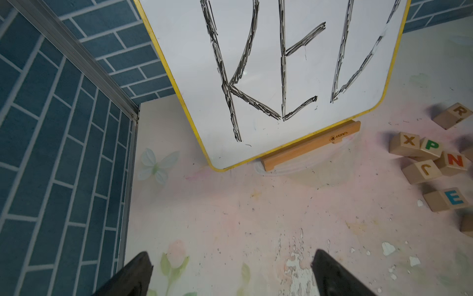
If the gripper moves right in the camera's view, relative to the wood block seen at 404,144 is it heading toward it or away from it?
Toward it
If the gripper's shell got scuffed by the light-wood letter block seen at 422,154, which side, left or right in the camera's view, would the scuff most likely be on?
Right
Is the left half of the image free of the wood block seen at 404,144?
Yes
